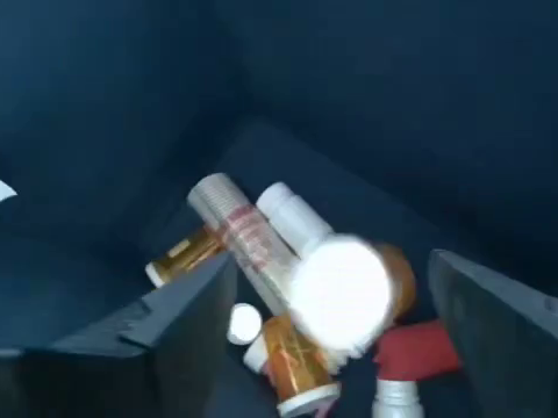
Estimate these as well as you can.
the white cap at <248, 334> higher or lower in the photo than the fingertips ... lower
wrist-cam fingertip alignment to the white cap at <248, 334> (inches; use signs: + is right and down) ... (-2.4, +6.1)
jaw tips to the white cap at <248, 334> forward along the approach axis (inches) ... 6.5
